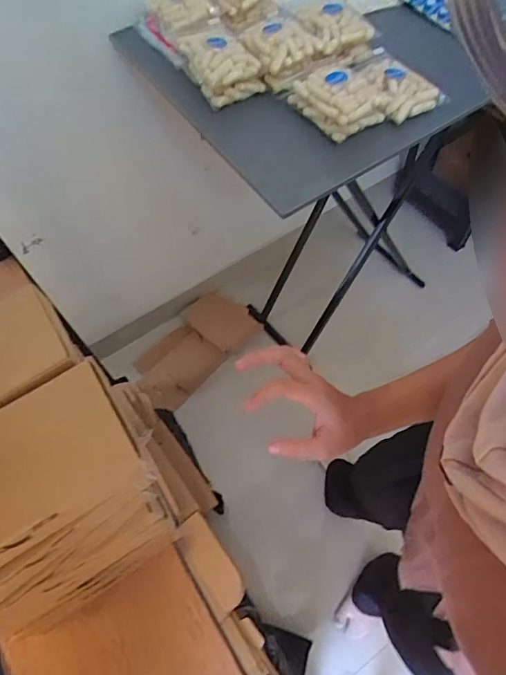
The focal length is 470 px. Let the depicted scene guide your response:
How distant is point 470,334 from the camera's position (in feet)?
5.597

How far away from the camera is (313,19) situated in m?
0.695

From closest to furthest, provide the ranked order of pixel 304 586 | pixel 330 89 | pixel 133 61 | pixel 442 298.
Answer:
pixel 330 89, pixel 133 61, pixel 442 298, pixel 304 586

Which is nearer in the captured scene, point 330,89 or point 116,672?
point 116,672

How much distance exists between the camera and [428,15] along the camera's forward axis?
0.778 meters

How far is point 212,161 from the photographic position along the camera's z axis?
3.884 ft

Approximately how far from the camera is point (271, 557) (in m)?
2.294

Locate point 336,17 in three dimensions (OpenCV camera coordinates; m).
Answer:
(0.122, -0.468, 0.685)

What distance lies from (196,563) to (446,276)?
125.1cm

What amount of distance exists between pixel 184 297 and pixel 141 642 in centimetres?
111.6

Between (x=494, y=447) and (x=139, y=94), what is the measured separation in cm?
96.7

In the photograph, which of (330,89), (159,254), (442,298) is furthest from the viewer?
(442,298)

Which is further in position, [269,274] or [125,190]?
[269,274]

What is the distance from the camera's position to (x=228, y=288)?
62.76 inches

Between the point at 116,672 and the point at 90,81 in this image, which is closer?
the point at 116,672

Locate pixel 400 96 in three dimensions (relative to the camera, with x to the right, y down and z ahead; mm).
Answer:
(201, -328, 637)

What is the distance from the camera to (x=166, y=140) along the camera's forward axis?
1.072 metres

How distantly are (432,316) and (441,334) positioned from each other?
0.259ft

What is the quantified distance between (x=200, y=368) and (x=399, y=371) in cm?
72.8

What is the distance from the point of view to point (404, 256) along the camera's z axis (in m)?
1.601

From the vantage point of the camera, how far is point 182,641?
551 mm

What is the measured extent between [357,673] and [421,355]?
3.346ft

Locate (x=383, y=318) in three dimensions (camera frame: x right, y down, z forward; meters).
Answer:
(0.457, -0.067, 1.641)
